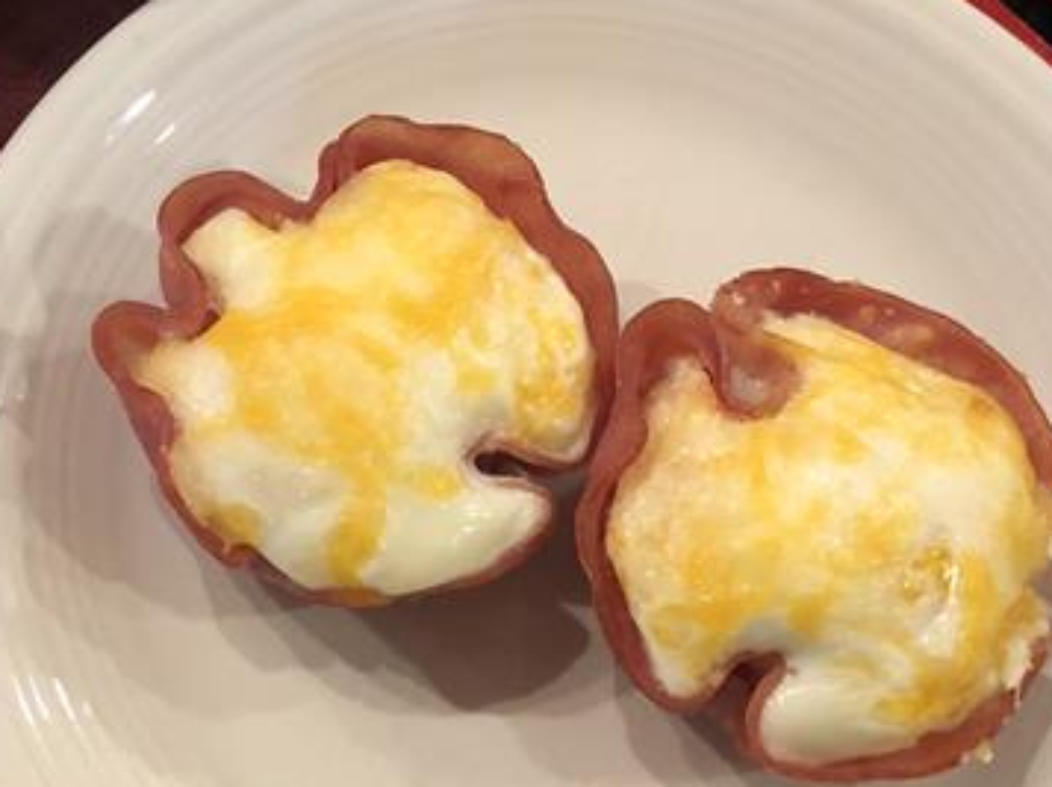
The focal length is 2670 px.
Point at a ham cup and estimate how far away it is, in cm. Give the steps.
Location: (369, 361)
Edge pixels: (151, 449), (605, 266)
Size in pixels = √((605 - 151)² + (449 - 266)²) = 489 px
Physical size ≈ 6.7 cm
Distance = focal length · physical size / size in pixels = 2670 · 6.7 / 489 = 36.6 cm
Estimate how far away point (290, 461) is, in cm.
35.9
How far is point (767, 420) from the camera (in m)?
0.359
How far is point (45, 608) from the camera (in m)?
0.371
